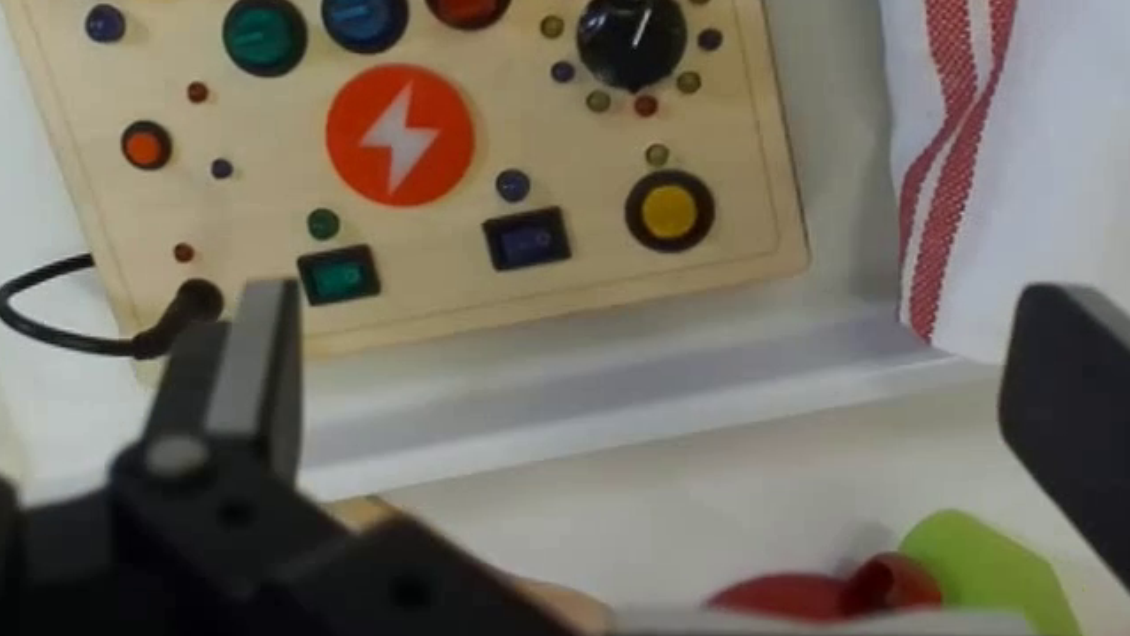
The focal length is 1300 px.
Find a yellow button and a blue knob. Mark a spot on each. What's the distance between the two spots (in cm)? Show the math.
Yellow button: pixel (668, 211), depth ≈ 33.8 cm
Blue knob: pixel (365, 11), depth ≈ 32.7 cm
Gap across the image ≈ 9.3 cm
Depth gap = 33.8 − 32.7 = 1.1 cm
Distance = √(gap across the image² + depth gap²) = √(9.3² + 1.1²) = 9.4 cm
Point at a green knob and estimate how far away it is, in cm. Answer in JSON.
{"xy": [266, 34], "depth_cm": 33.4}
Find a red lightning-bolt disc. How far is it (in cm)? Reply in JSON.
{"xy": [399, 137], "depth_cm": 34.4}
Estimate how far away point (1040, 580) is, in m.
0.374
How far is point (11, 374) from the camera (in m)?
0.423
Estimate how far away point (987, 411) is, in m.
0.373
